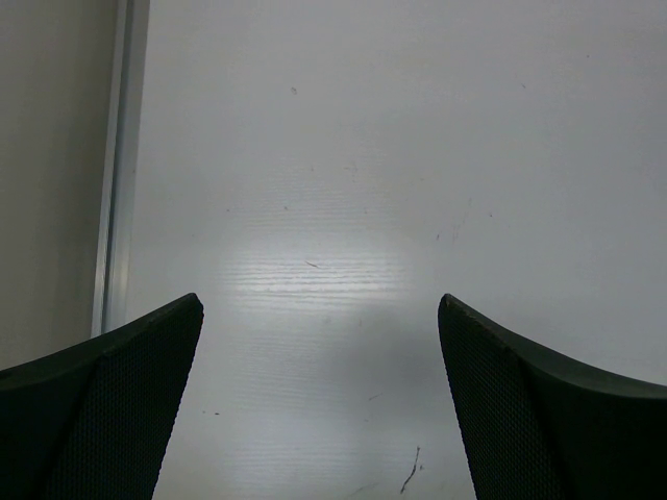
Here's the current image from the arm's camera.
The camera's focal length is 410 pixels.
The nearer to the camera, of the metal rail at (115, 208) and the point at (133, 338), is the point at (133, 338).
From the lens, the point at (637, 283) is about 0.347 metres away.
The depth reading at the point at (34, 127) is 0.390 metres.
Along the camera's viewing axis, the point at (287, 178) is 0.384 metres out.
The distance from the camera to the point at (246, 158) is 0.390 metres.
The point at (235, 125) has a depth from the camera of 0.395 metres.
